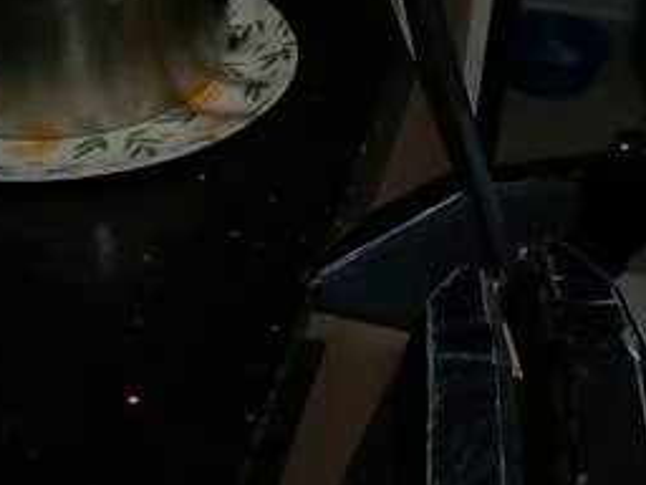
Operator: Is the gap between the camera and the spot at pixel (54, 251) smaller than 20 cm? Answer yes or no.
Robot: No
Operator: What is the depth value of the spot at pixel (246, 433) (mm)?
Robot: About 281 mm
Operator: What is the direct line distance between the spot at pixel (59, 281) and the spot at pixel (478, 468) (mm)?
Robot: About 271 mm
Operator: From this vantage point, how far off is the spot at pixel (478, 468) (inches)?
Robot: About 3.0 in
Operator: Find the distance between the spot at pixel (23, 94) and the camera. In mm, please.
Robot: About 375 mm
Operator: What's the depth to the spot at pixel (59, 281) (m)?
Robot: About 0.330 m
